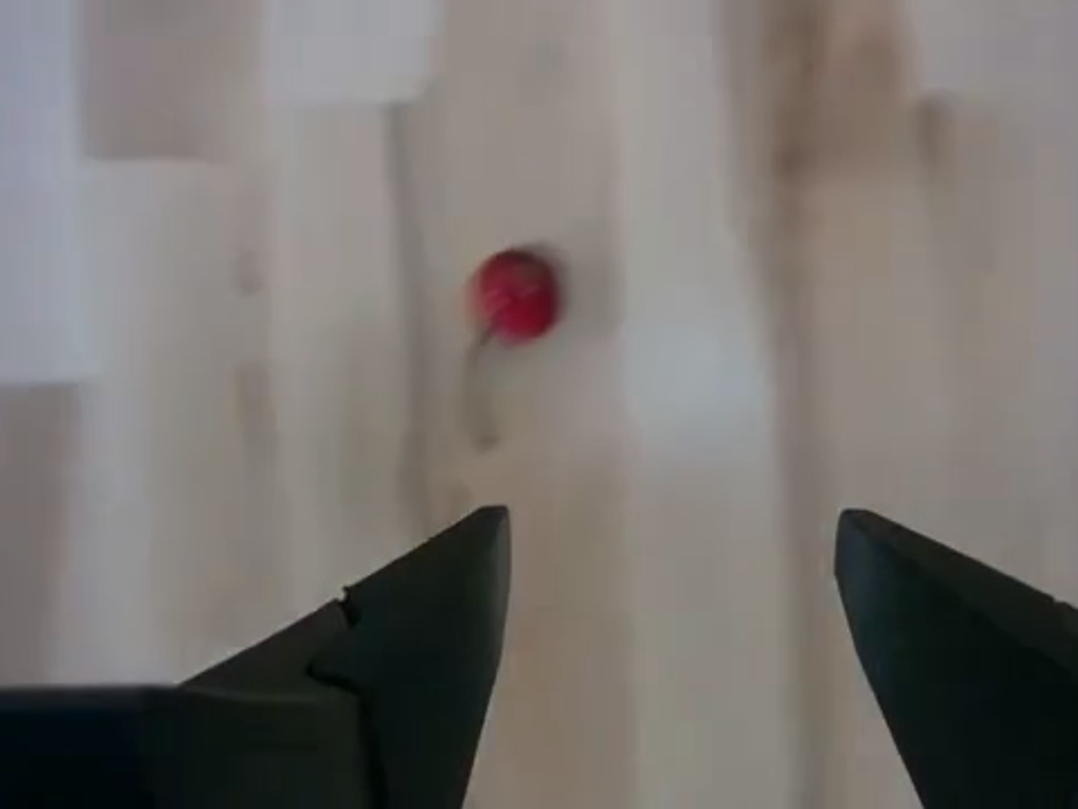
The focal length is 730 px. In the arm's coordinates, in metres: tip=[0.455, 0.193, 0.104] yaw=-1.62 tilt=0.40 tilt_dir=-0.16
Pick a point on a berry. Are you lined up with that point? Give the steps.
Berry: at (515, 293)
Spot straight below the gripper: (634, 498)
Gap right in the image ≈ -0.031 m
Gap up in the image ≈ 0.051 m
Image right, in the arm's axes = (cos(yaw), sin(yaw)) = (cos(-1.62), sin(-1.62)) = (-0.049, -0.999)
Image up, in the arm's axes = (-sin(yaw), cos(yaw)) = (0.999, -0.049)
Move = gap right · image right + gap up · image up = -0.031 · (-0.049, -0.999) + 0.051 · (0.999, -0.049) = (0.052, 0.028) m
Goal = tip + move = (0.455, 0.193) + (0.052, 0.028) = (0.507, 0.221) m
Distance to move = √(0.052² + 0.028²) = 0.059 m
Lined up (within 0.02 m)? 0.059 ≥ 0.02, so no
